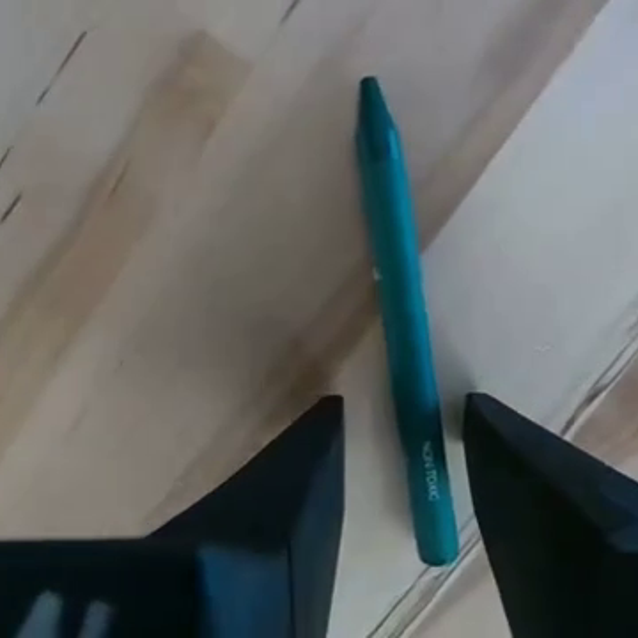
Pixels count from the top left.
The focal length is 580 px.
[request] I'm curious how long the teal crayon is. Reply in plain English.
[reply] It's 3.3 inches long.
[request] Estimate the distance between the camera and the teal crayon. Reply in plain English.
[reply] Depth: 3.7 inches.
